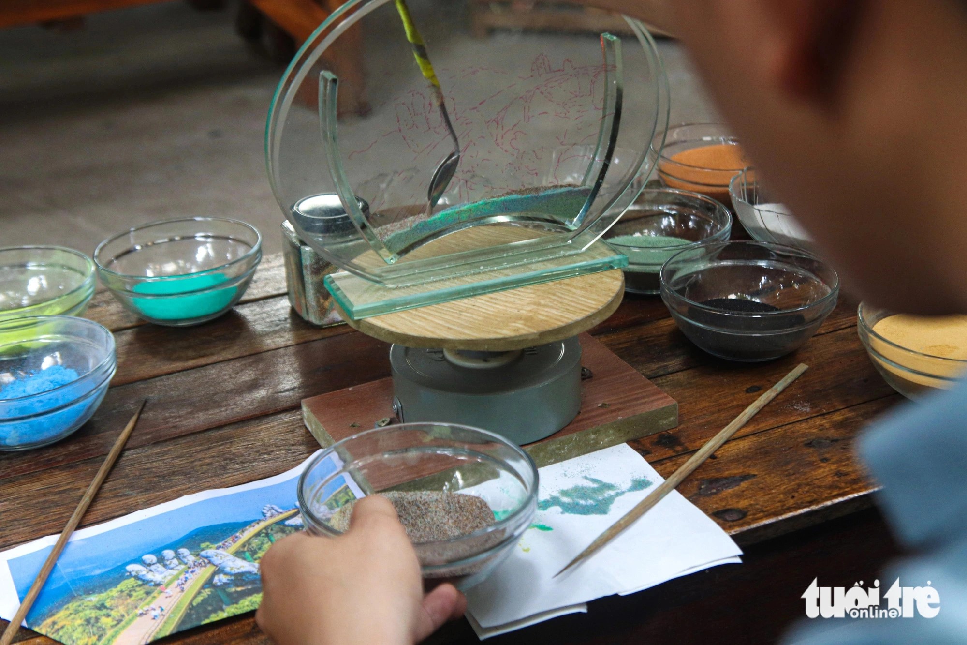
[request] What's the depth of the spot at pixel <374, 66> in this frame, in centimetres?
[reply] 80.1 cm.
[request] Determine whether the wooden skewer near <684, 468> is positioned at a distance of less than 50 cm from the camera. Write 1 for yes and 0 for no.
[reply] 0
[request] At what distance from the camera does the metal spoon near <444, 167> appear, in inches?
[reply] 33.9 in.
